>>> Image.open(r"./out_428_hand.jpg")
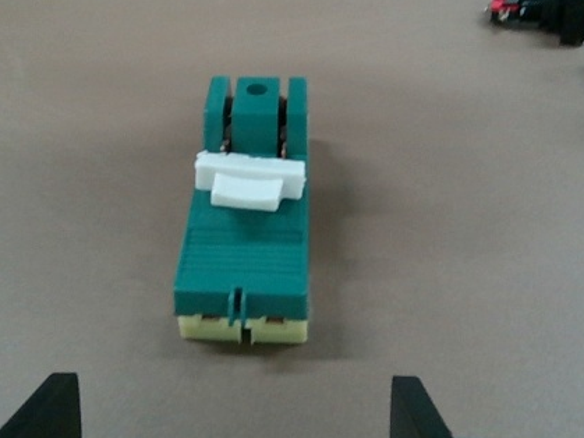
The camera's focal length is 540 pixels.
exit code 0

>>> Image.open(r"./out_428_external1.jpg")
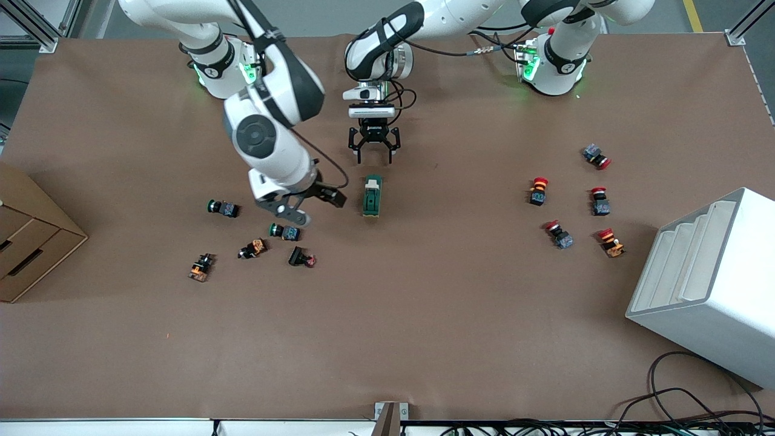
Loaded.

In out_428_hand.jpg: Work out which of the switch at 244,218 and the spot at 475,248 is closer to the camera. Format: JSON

{"result": "switch at 244,218"}

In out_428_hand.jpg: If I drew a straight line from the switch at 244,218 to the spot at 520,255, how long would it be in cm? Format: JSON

{"result_cm": 11.5}

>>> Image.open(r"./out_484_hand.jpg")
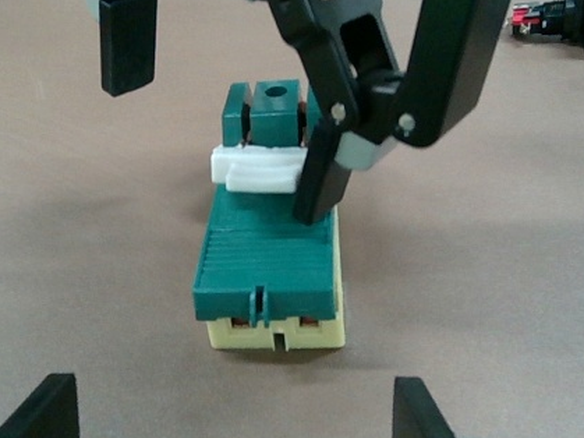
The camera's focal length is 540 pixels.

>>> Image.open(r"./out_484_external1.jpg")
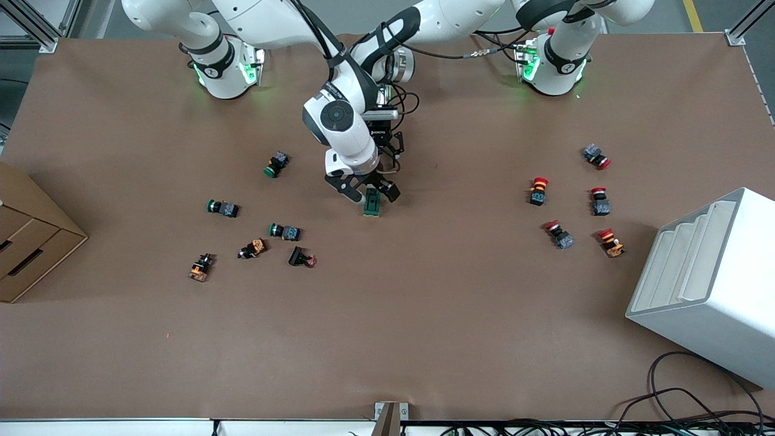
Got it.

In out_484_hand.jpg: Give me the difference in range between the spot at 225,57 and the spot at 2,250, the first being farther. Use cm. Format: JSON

{"result_cm": 13.7}

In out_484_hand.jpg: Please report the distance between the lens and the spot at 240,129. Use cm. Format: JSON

{"result_cm": 19.9}

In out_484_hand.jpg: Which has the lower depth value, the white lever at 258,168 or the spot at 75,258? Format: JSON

{"result": "white lever at 258,168"}

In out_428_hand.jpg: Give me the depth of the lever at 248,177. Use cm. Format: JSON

{"result_cm": 18.7}

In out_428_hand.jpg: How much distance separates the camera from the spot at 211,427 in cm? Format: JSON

{"result_cm": 17.0}

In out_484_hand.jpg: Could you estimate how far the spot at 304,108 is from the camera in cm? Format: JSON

{"result_cm": 20.9}

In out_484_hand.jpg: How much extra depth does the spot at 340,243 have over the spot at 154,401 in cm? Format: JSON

{"result_cm": 5.3}

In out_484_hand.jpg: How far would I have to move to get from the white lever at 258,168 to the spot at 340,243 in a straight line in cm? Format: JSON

{"result_cm": 5.6}

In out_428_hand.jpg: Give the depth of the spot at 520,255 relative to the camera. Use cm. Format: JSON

{"result_cm": 22.4}

